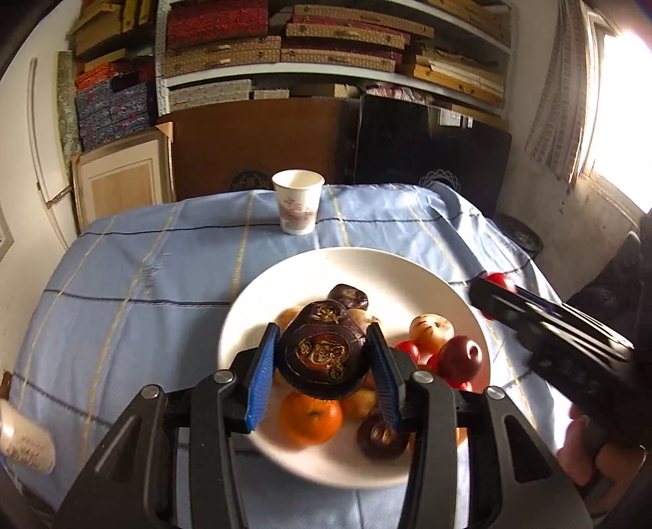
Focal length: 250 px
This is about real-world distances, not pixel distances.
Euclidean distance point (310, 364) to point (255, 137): 113.6 centimeters
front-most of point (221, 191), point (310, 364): Point (310, 364)
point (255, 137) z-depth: 99.4 centimeters
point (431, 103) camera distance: 107.7 centimeters
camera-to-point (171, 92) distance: 79.1 centimeters
